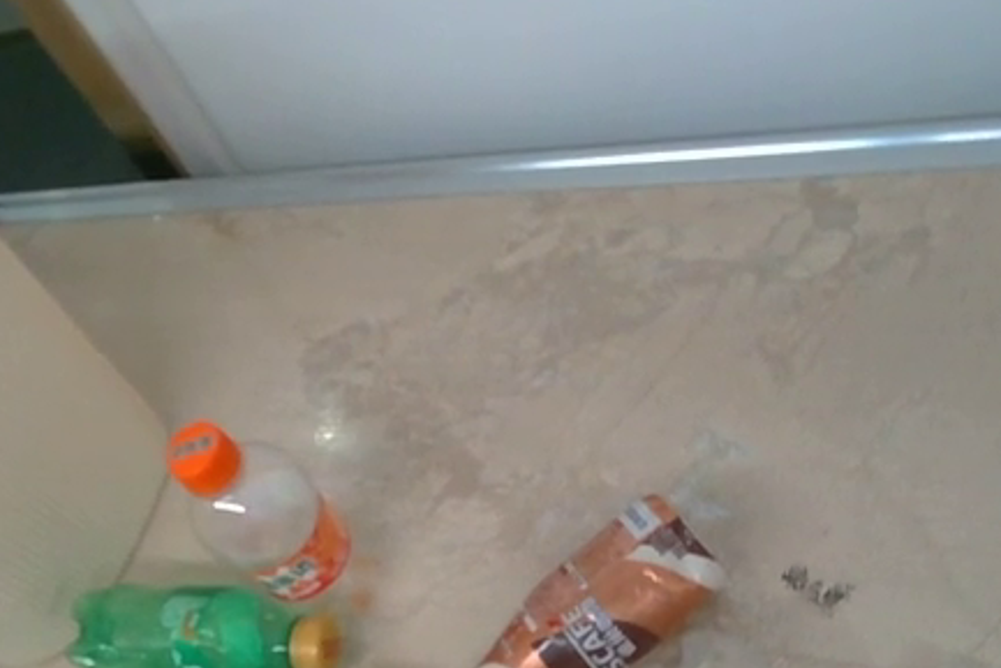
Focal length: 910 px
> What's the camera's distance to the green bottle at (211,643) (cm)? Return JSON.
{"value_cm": 47.9}
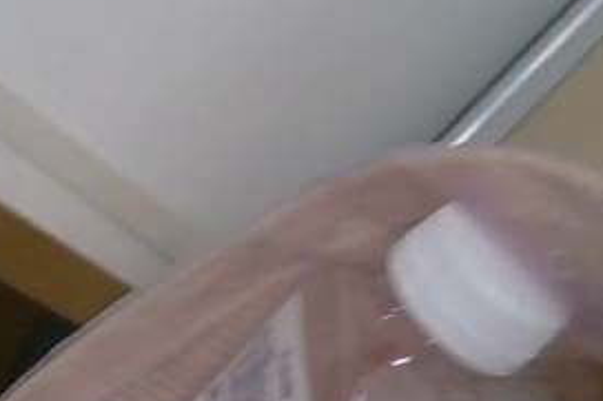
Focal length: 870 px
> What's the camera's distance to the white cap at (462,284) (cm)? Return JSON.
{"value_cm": 19.2}
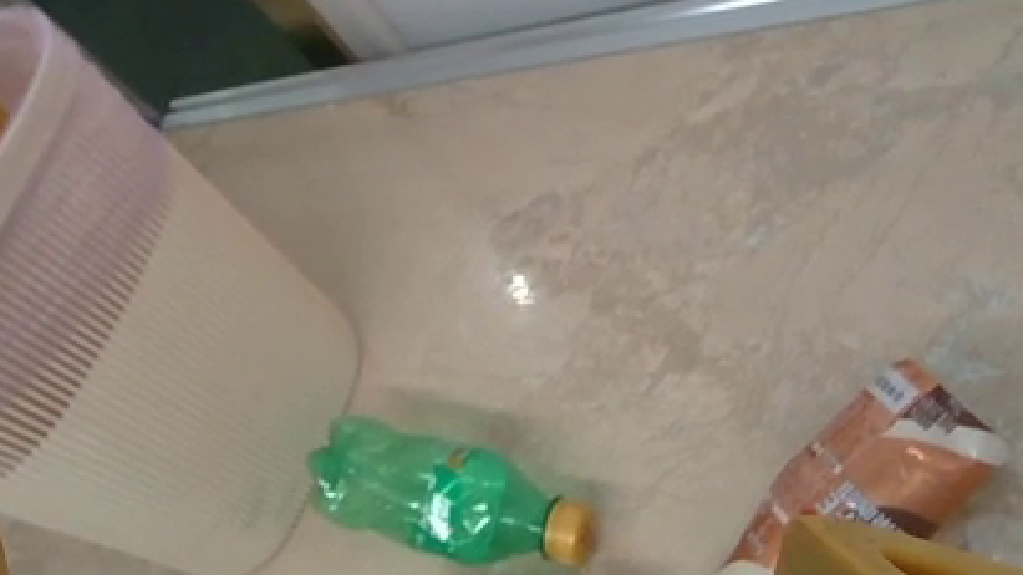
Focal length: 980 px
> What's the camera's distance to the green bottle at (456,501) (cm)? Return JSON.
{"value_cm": 50.4}
